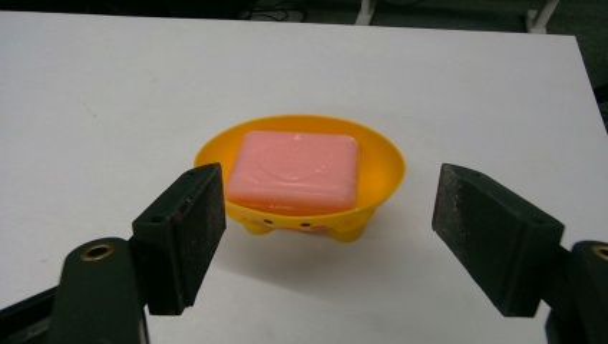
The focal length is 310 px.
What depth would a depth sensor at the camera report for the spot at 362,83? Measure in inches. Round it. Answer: 12 inches
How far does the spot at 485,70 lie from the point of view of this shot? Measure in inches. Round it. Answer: 12 inches
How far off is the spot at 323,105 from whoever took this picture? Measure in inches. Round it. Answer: 11 inches
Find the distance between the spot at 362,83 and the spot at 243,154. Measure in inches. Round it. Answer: 6 inches
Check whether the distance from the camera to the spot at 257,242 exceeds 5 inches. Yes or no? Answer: Yes
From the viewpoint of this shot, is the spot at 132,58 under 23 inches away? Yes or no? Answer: Yes
